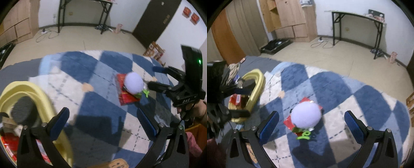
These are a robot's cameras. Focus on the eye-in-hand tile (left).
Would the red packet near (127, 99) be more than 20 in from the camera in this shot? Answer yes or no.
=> no
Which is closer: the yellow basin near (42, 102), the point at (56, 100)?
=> yellow basin near (42, 102)
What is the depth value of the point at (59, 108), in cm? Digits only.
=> 15.6
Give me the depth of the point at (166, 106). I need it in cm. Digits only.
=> 23.4
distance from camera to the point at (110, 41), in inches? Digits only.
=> 46.1
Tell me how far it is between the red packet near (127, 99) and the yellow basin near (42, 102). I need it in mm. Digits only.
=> 189
